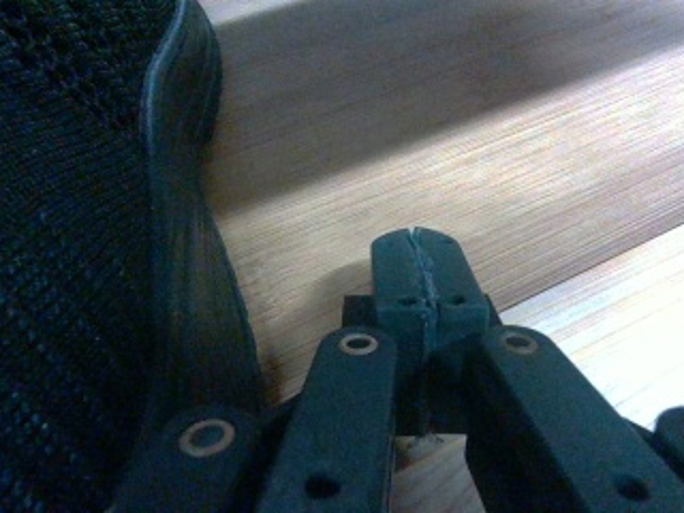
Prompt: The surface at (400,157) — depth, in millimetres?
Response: 140 millimetres, roughly.

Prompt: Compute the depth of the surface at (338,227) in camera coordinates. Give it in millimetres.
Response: 128 millimetres.

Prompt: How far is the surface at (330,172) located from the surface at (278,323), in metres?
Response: Roughly 0.050 metres.

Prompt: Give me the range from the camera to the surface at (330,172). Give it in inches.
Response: Estimated at 5.5 inches.

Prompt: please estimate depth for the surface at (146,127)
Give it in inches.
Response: Roughly 3.9 inches from the viewpoint.

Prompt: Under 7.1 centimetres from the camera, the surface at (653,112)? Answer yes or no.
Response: no

